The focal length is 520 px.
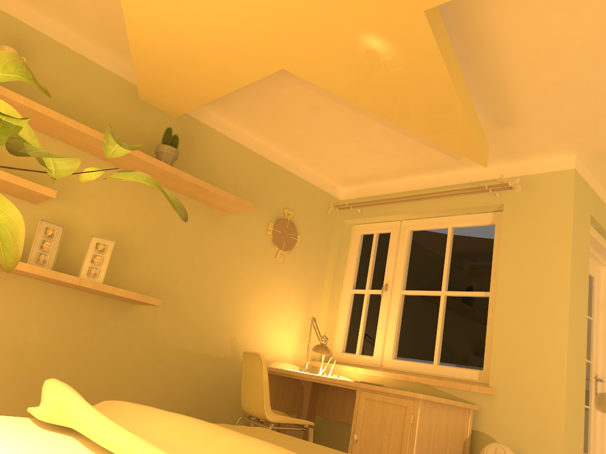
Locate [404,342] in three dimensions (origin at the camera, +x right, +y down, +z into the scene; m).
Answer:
(0.78, 0.89, 4.06)

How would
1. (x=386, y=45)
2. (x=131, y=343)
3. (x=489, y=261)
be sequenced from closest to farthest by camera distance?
(x=386, y=45), (x=131, y=343), (x=489, y=261)

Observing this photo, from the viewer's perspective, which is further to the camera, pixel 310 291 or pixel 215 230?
pixel 310 291

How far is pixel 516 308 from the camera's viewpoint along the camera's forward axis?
3.39m

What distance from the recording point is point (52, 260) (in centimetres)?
283

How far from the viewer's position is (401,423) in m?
2.93

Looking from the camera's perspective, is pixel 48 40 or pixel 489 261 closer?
pixel 48 40

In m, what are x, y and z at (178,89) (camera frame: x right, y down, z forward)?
(-0.73, -0.81, 3.08)

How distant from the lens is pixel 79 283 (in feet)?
9.14

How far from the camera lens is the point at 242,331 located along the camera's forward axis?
3910mm

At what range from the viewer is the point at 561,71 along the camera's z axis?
8.78 ft

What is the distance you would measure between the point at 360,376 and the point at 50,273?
2390mm

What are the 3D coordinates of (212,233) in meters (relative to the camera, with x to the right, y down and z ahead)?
(-0.65, 0.04, 3.78)

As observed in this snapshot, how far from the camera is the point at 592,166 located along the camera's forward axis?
357 cm

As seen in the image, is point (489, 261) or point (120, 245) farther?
point (489, 261)

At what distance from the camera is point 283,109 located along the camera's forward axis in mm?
3584

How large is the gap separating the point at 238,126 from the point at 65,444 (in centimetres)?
287

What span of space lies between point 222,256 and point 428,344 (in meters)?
1.66

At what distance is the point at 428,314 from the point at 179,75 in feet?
8.12

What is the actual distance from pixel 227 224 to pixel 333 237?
1.18 meters

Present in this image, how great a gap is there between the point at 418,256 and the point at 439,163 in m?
0.78

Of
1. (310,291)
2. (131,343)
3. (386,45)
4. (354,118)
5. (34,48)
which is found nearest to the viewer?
(386,45)

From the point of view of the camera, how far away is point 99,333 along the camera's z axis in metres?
3.15
